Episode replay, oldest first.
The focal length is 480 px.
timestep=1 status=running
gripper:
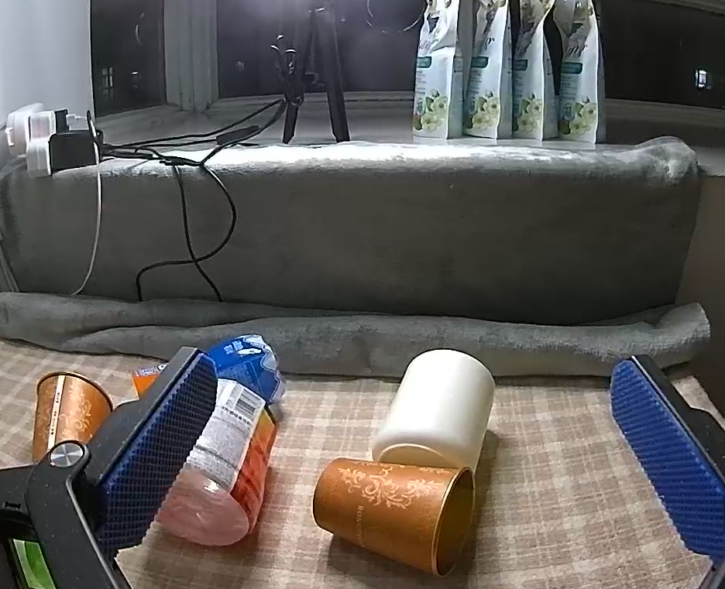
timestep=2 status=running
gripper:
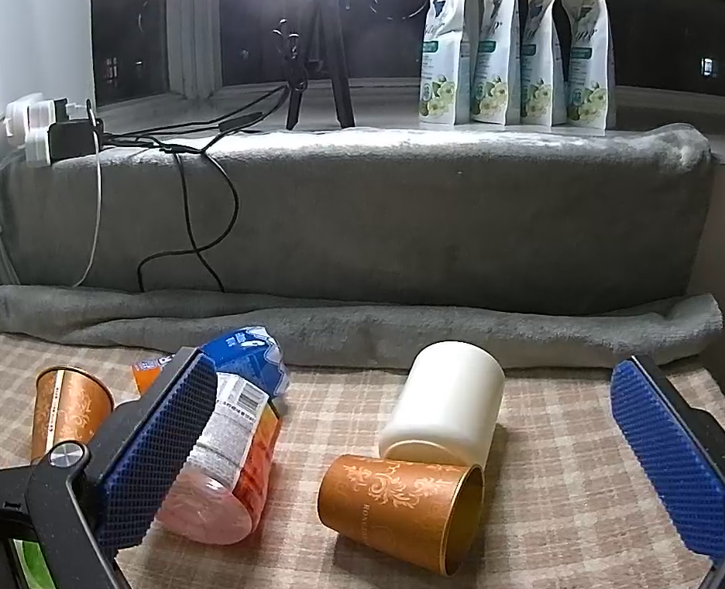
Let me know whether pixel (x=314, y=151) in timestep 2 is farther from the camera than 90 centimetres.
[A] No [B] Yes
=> A
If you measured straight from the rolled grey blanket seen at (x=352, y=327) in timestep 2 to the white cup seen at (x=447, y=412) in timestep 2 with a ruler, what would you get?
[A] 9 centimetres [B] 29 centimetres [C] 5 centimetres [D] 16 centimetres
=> D
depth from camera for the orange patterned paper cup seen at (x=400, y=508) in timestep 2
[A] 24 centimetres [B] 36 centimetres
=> A
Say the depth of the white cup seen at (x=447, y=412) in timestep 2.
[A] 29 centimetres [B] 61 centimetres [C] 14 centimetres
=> A
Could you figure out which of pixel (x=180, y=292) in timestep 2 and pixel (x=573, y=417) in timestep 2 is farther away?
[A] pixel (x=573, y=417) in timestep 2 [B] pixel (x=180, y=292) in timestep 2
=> B
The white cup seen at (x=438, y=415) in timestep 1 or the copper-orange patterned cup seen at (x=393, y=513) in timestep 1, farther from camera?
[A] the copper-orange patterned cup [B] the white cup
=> B
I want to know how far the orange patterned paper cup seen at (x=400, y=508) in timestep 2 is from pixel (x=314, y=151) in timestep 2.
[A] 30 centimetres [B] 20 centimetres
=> A
